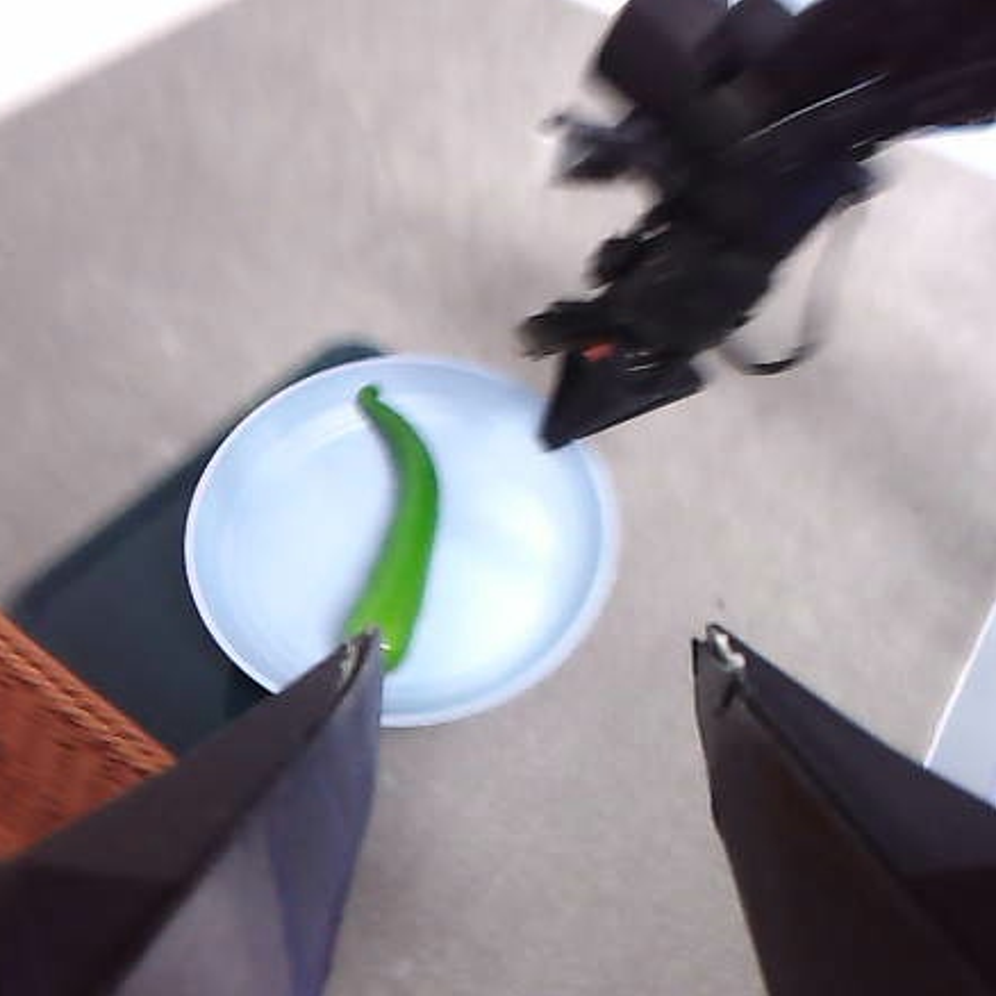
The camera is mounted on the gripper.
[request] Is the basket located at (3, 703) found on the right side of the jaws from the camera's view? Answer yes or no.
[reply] No
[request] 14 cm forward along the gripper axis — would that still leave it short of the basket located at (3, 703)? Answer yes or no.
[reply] Yes
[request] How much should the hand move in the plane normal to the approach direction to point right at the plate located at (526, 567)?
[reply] Left 9 mm, down 186 mm
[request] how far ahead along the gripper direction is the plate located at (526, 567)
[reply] Around 397 mm
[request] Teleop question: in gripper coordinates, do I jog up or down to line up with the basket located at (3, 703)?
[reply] Down
